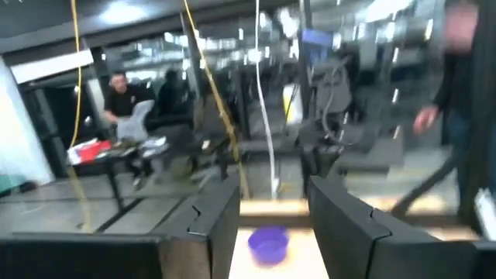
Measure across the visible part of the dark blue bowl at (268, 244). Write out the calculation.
Actual size ≈ 11.4 cm
Edge pixels: (248, 246), (287, 246)
Apparent size = 287 − 248 = 39 px
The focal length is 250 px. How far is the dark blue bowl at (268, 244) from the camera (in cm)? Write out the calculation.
Distance = focal length × actual size / apparent size = 250 × 11.4 / 39 = 73.1 cm
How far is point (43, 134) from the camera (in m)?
4.08
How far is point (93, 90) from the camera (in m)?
3.72
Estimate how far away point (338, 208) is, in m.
0.07
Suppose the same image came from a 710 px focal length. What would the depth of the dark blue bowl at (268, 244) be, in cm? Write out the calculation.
Distance = focal length × actual size / apparent size = 710 × 11.4 / 39 = 207.5 cm
